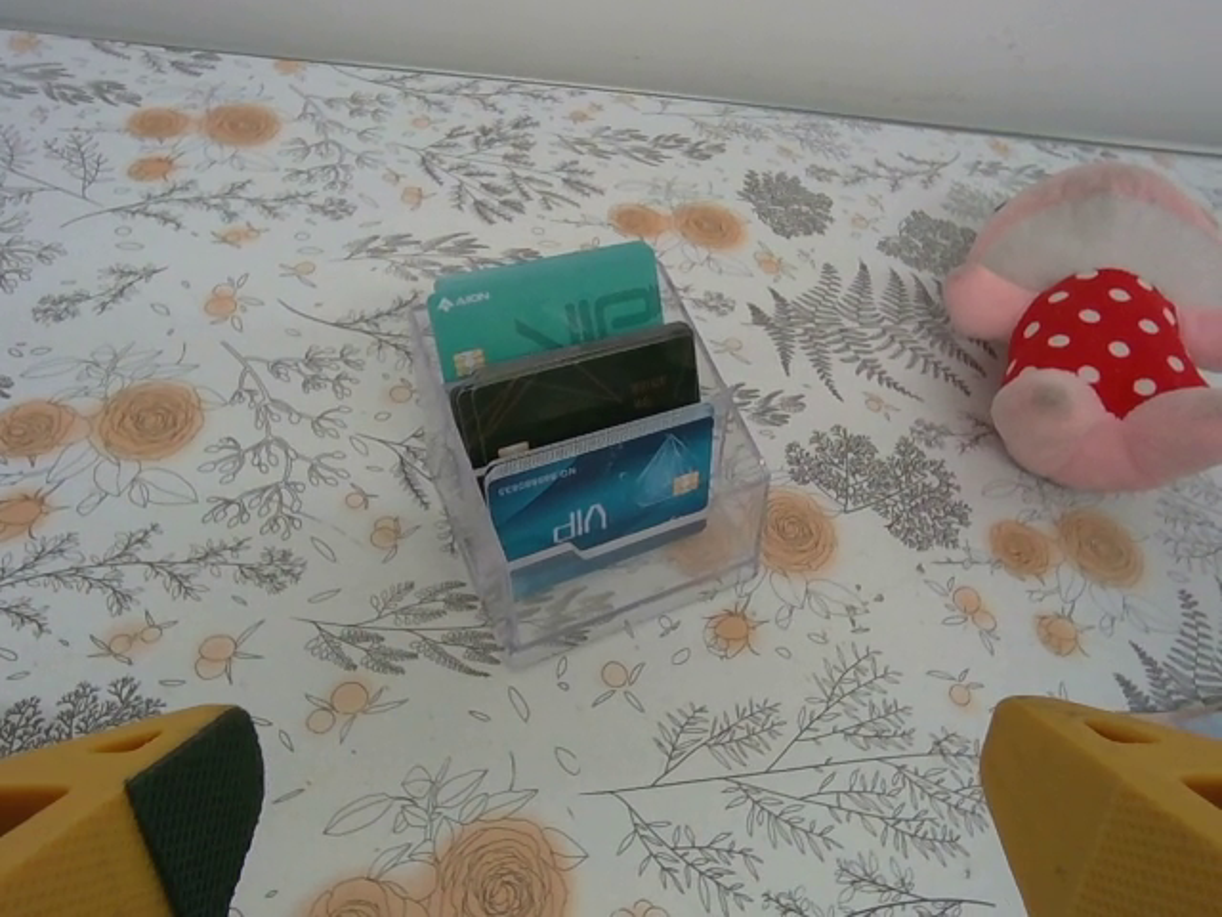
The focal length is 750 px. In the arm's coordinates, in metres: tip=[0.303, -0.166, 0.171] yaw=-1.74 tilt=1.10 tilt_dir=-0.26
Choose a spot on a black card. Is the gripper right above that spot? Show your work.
Black card: pixel (566, 392)
Where the gripper would land: (528, 905)
Error right in the image ≈ 0.001 m
Error up in the image ≈ 0.149 m
Image right, in the arm's axes = (cos(yaw), sin(yaw)) = (cos(-1.74), sin(-1.74)) = (-0.168, -0.986)
Image up, in the arm's axes = (-sin(yaw), cos(yaw)) = (0.986, -0.168)
Move = error right × image right + error up × image up = 0.001 × (-0.168, -0.986) + 0.149 × (0.986, -0.168) = (0.147, -0.026) m
New position = tip + move = (0.303, -0.166) + (0.147, -0.026) = (0.450, -0.192) m
Distance to move = √(0.147² + (-0.026)²) = 0.149 m
Lined up (within 0.02 m)? 0.149 ≥ 0.02, so no
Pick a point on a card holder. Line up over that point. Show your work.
Card holder: pixel (596, 533)
Where the gripper would land: (528, 905)
Error right in the image ≈ 0.017 m
Error up in the image ≈ 0.114 m
Image right, in the arm's axes = (cos(yaw), sin(yaw)) = (cos(-1.74), sin(-1.74)) = (-0.168, -0.986)
Image up, in the arm's axes = (-sin(yaw), cos(yaw)) = (0.986, -0.168)
Move = error right × image right + error up × image up = 0.017 × (-0.168, -0.986) + 0.114 × (0.986, -0.168) = (0.110, -0.036) m
New position = tip + move = (0.303, -0.166) + (0.110, -0.036) = (0.413, -0.202) m
Distance to move = √(0.110² + (-0.036)²) = 0.116 m
Lined up before the move (within 0.02 m)? 0.116 ≥ 0.02, so no
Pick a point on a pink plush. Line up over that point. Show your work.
Pink plush: pixel (1096, 268)
Where the gripper would land: (528, 905)
Error right in the image ≈ 0.247 m
Error up in the image ≈ 0.252 m
Image right, in the arm's axes = (cos(yaw), sin(yaw)) = (cos(-1.74), sin(-1.74)) = (-0.168, -0.986)
Image up, in the arm's axes = (-sin(yaw), cos(yaw)) = (0.986, -0.168)
Move = error right × image right + error up × image up = 0.247 × (-0.168, -0.986) + 0.252 × (0.986, -0.168) = (0.207, -0.286) m
New position = tip + move = (0.303, -0.166) + (0.207, -0.286) = (0.510, -0.452) m
Distance to move = √(0.207² + (-0.286)²) = 0.353 m
Lined up before the move (within 0.02 m)? 0.353 ≥ 0.02, so no
